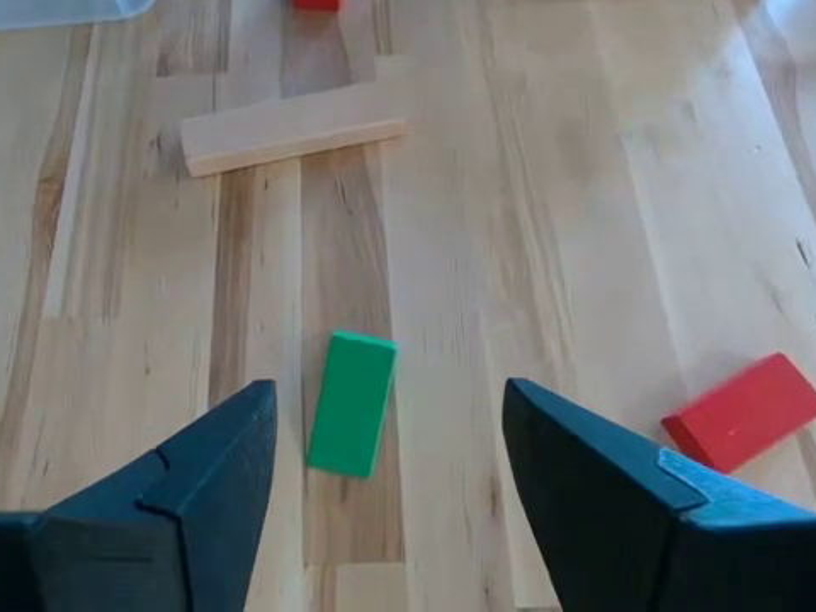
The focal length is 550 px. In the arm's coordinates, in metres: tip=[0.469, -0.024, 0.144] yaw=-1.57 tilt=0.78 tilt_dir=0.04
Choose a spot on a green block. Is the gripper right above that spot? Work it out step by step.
Green block: at (345, 434)
Going straight down, the gripper lands at: (382, 484)
Error right in the picture ≈ -0.015 m
Error up in the picture ≈ 0.021 m
Picture right, in the arm's axes = (cos(yaw), sin(yaw)) = (cos(-1.57), sin(-1.57)) = (0.001, -1.000)
Picture up, in the arm's axes = (-sin(yaw), cos(yaw)) = (1.000, 0.001)
Move = error right × picture right + error up × picture up = -0.015 × (0.001, -1.000) + 0.021 × (1.000, 0.001) = (0.021, 0.015) m
Goal = tip + move = (0.469, -0.024) + (0.021, 0.015) = (0.490, -0.009) m
Distance to move = √(0.021² + 0.015²) = 0.026 m
Lined up (within 0.02 m)? 0.026 ≥ 0.02, so no
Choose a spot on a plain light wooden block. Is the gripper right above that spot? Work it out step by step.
Plain light wooden block: at (286, 128)
Going straight down, the gripper lands at: (382, 484)
Error right in the picture ≈ -0.047 m
Error up in the picture ≈ 0.185 m
Picture right, in the arm's axes = (cos(yaw), sin(yaw)) = (cos(-1.57), sin(-1.57)) = (0.001, -1.000)
Picture up, in the arm's axes = (-sin(yaw), cos(yaw)) = (1.000, 0.001)
Move = error right × picture right + error up × picture up = -0.047 × (0.001, -1.000) + 0.185 × (1.000, 0.001) = (0.185, 0.047) m
Goal = tip + move = (0.469, -0.024) + (0.185, 0.047) = (0.654, 0.023) m
Distance to move = √(0.185² + 0.047²) = 0.191 m
Lined up (within 0.02 m)? 0.191 ≥ 0.02, so no
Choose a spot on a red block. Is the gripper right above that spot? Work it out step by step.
Red block: at (765, 402)
Going straight down, the gripper lands at: (382, 484)
Error right in the picture ≈ 0.171 m
Error up in the picture ≈ 0.033 m
Picture right, in the arm's axes = (cos(yaw), sin(yaw)) = (cos(-1.57), sin(-1.57)) = (0.001, -1.000)
Picture up, in the arm's axes = (-sin(yaw), cos(yaw)) = (1.000, 0.001)
Move = error right × picture right + error up × picture up = 0.171 × (0.001, -1.000) + 0.033 × (1.000, 0.001) = (0.033, -0.171) m
Goal = tip + move = (0.469, -0.024) + (0.033, -0.171) = (0.502, -0.195) m
Distance to move = √(0.033² + (-0.171)²) = 0.174 m
Lined up (within 0.02 m)? 0.174 ≥ 0.02, so no
